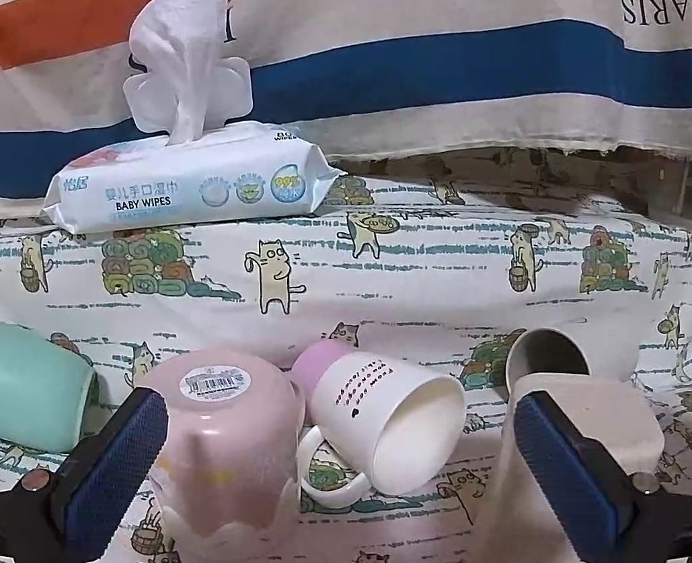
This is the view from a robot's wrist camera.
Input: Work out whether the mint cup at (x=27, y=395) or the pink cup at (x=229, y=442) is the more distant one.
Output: the mint cup
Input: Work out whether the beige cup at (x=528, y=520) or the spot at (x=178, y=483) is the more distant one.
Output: the spot at (x=178, y=483)
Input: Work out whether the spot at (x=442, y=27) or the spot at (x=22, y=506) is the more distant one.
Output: the spot at (x=442, y=27)
